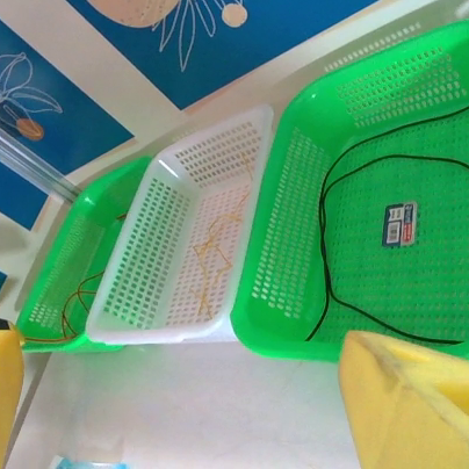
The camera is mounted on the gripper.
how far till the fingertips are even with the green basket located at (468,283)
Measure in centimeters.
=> 26.4 centimeters.
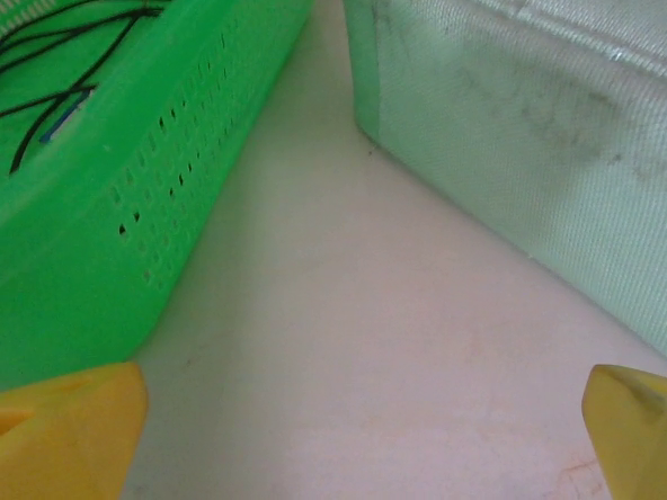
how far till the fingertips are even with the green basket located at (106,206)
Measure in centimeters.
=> 3.7 centimeters.
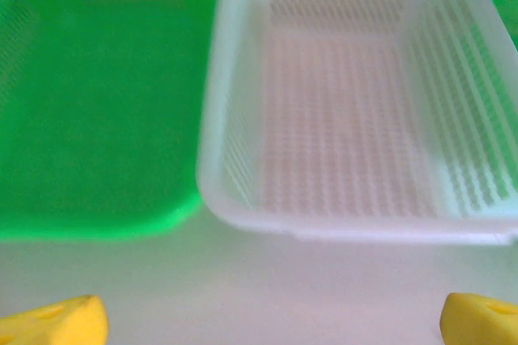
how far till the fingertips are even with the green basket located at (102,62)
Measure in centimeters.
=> 35.5 centimeters.
